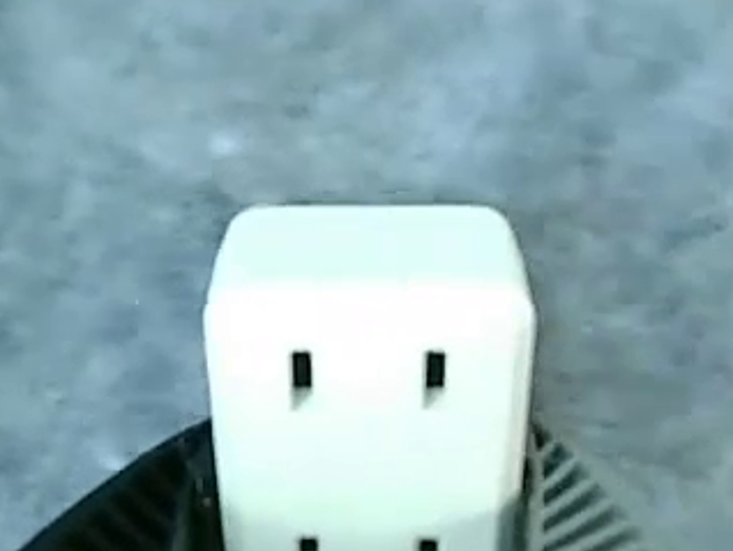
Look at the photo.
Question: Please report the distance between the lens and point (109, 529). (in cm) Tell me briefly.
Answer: Roughly 10.2 cm.

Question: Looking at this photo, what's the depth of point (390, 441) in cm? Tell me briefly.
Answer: Looks like 10.0 cm.

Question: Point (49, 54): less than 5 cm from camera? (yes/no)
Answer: no

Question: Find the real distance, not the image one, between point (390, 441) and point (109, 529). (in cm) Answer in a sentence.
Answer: That's roughly 3.0 cm.

